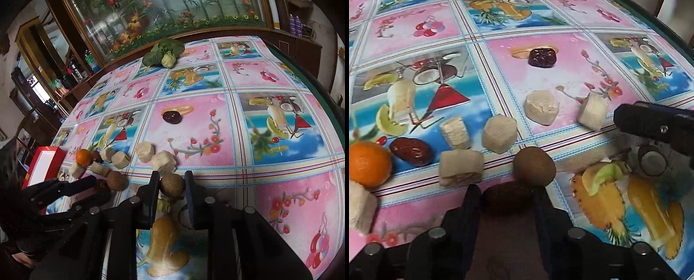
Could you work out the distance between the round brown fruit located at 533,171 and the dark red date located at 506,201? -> ~2.3 cm
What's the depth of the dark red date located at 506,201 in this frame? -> ~11.6 cm
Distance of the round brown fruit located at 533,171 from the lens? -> ~12.4 cm
